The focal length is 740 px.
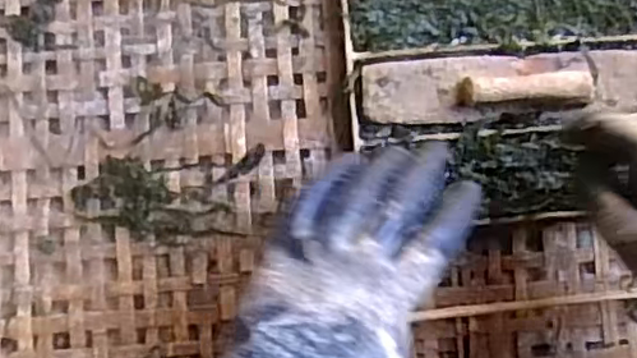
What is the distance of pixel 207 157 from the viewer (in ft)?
1.809

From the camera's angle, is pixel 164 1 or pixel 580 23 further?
pixel 164 1

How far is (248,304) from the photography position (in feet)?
1.345

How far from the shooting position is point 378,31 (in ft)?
1.680

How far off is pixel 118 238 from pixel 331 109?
179 mm

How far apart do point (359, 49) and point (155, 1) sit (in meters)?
0.161

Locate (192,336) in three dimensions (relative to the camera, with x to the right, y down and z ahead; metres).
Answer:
(-0.087, 0.111, 0.552)

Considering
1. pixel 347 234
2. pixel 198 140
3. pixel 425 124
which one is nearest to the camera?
pixel 347 234

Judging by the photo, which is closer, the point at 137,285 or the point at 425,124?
the point at 425,124

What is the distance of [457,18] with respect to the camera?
0.511 metres

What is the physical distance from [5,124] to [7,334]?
15.1cm

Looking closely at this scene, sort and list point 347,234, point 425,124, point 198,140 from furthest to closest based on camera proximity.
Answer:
point 198,140 → point 425,124 → point 347,234

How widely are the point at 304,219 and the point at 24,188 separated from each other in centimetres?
26.4

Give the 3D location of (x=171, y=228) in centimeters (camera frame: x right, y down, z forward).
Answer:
(-10.2, 3.5, 55.4)

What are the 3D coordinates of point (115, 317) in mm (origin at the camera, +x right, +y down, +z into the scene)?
(-143, 99, 565)

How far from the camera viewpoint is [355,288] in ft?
1.275

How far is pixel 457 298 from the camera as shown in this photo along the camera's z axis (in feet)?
1.711

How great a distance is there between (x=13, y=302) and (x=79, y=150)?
0.118 metres

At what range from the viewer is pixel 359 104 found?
0.503 metres

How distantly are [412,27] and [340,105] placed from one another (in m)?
0.075

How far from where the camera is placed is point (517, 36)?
504 mm

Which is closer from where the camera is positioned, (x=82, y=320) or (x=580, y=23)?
(x=580, y=23)

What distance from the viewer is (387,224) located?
39.8 cm
